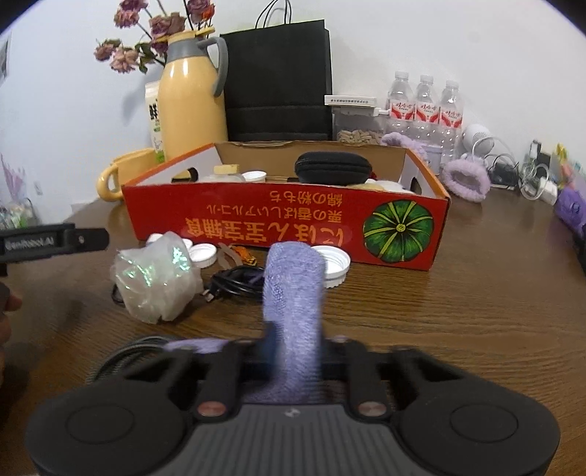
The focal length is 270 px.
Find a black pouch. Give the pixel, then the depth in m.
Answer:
(333, 168), 0.237 m

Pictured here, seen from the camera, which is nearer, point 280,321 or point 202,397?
point 202,397

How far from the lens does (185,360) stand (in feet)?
0.25

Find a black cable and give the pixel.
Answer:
(234, 282)

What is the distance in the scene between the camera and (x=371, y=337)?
165 mm

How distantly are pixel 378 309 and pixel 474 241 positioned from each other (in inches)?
7.11

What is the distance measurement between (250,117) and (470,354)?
600mm

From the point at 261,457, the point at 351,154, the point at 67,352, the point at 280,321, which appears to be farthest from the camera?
the point at 351,154

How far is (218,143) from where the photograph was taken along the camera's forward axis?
443mm

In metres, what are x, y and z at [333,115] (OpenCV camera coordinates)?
(0.085, -0.264, 0.542)

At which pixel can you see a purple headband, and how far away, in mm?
(466, 179), 388 mm

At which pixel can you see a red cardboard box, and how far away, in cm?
[286,227], 23.5 cm

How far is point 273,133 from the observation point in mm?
580

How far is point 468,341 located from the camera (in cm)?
15.3

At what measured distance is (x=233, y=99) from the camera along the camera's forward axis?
0.57 metres

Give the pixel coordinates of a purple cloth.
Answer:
(293, 293)

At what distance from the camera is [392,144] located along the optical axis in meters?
0.46

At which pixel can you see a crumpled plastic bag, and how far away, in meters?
[157, 278], 0.154 meters

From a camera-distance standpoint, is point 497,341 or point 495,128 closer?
point 497,341

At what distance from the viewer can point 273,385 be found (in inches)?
3.41

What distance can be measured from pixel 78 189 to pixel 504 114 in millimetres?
1603

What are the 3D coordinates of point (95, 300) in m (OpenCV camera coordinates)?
(-0.183, 0.053, 0.200)

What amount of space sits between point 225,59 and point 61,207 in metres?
1.28
